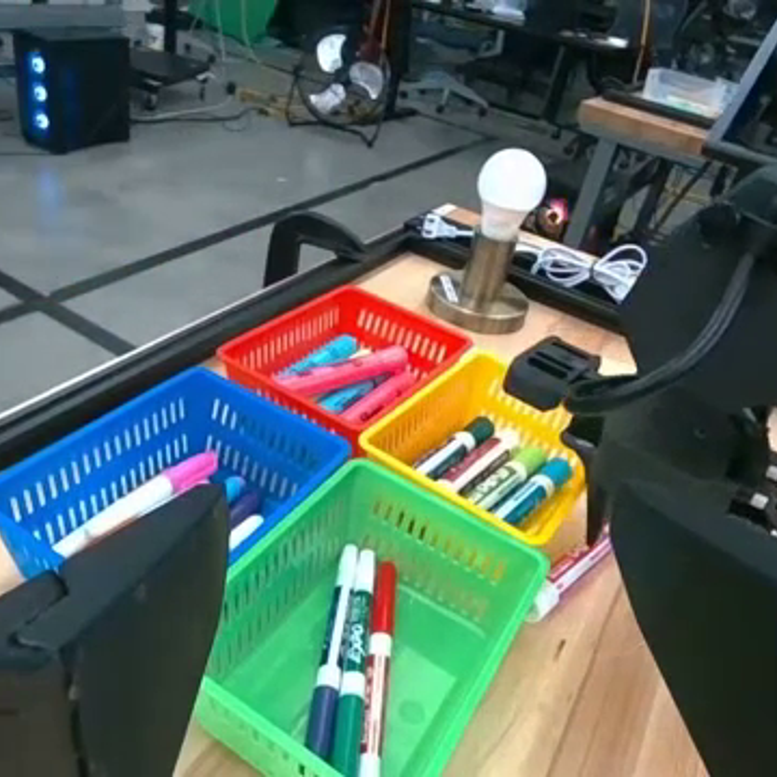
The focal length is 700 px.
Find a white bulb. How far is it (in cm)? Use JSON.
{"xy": [512, 184], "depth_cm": 60.4}
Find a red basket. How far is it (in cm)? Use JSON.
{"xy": [352, 314], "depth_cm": 54.8}
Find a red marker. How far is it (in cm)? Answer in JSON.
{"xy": [387, 581], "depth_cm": 36.6}
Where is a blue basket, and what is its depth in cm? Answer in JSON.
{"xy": [199, 413], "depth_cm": 42.1}
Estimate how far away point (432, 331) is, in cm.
51.9
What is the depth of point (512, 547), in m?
0.342
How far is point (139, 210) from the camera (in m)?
2.966
